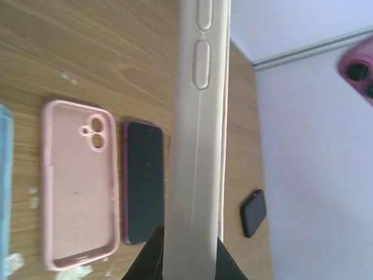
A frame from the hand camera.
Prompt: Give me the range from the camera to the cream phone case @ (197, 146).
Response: 2.3 inches

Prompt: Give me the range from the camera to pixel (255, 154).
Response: 28.5 inches

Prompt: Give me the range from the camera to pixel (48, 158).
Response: 8.9 inches

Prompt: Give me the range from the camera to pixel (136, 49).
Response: 13.9 inches

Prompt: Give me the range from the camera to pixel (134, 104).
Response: 13.2 inches

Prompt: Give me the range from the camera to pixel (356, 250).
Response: 26.5 inches

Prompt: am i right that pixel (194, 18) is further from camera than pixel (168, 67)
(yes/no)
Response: no

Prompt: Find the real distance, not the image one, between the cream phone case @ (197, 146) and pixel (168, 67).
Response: 14.8 inches

